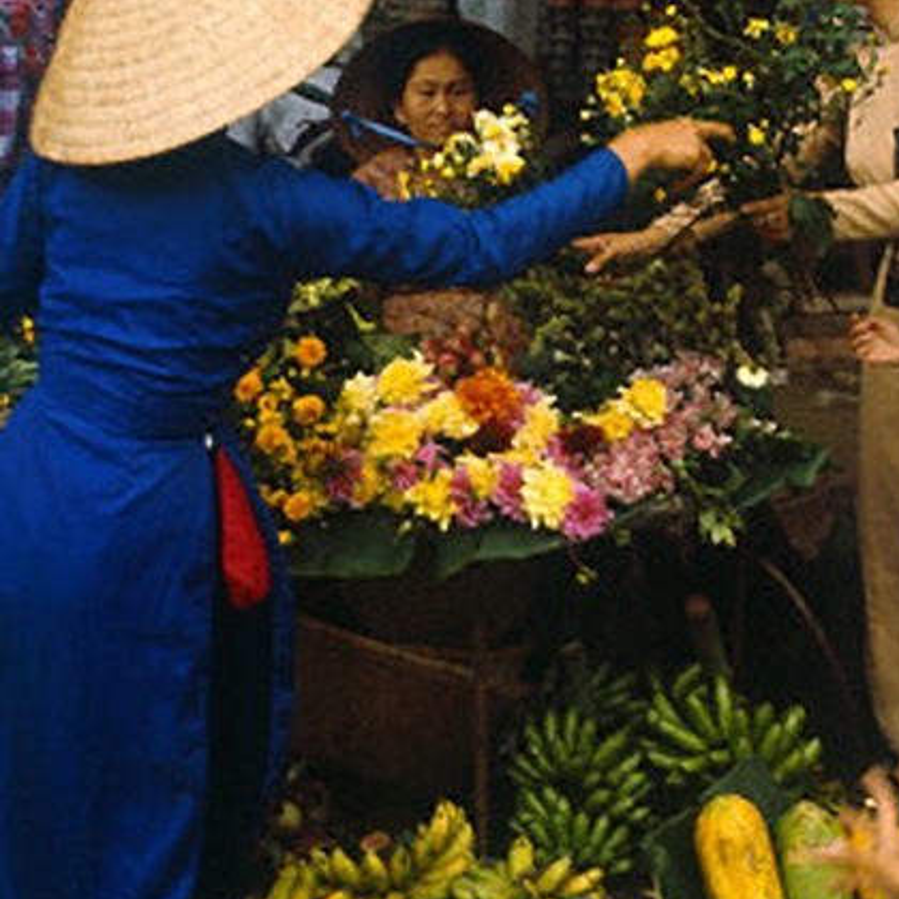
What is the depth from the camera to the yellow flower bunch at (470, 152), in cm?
363.7
